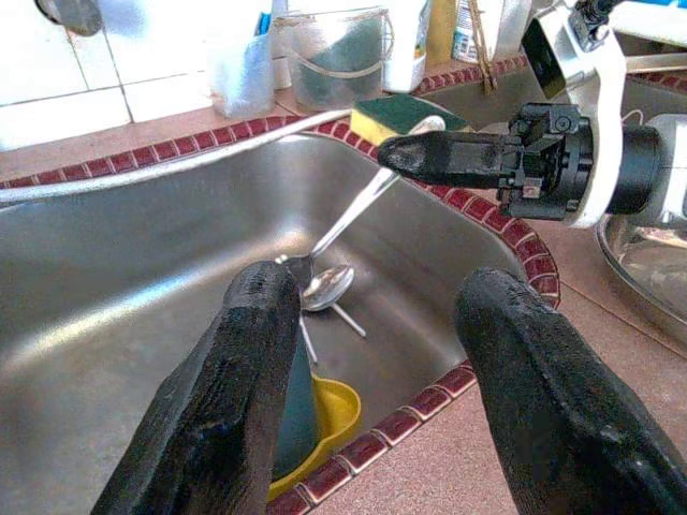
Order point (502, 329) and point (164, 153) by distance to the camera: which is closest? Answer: point (502, 329)
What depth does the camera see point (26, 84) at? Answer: ~365 millimetres
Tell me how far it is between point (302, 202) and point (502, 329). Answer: ~411 millimetres
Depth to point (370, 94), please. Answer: ~437 millimetres
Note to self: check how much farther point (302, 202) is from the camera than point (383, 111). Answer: ~79 millimetres
